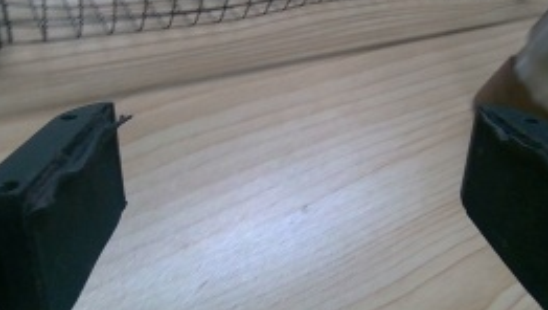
Question: which is deeper the surface at (201, 275) or the surface at (398, 74)
Answer: The surface at (398, 74)

Question: which is deeper the surface at (377, 151) or the surface at (254, 277)
Answer: The surface at (377, 151)

Question: which is deeper the surface at (333, 55) or the surface at (49, 59)
Answer: The surface at (333, 55)

Question: What distance is the surface at (283, 89) from the camera at?
Answer: 21.6 cm

Question: Determine the distance from the surface at (398, 74) to the surface at (201, 275).
Answer: 15.6 cm

